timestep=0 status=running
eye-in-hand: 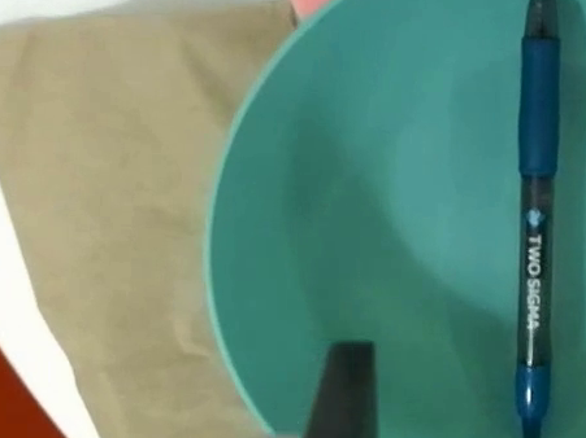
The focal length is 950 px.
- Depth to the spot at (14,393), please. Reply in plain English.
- Its depth is about 25.8 inches.
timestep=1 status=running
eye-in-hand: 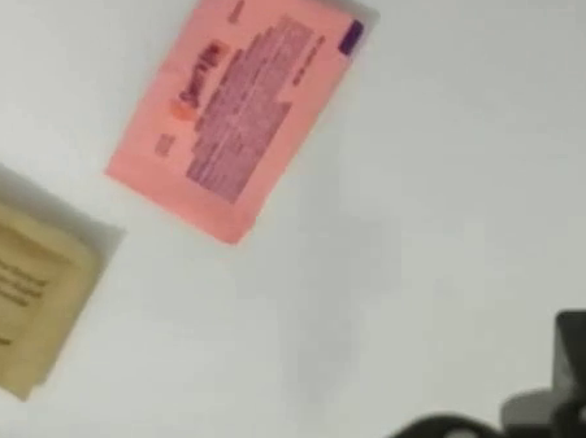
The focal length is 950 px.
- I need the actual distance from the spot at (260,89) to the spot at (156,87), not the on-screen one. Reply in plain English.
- That's roughly 0.9 inches.
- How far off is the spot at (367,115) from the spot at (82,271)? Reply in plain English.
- I'd say 3.0 inches.
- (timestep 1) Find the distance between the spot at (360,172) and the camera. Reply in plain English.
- Estimated at 8.7 inches.
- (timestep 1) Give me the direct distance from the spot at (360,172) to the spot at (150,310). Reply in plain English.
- My estimate is 2.4 inches.
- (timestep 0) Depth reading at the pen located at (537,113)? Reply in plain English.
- Looks like 10.0 inches.
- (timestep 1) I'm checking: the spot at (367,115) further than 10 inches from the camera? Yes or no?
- no
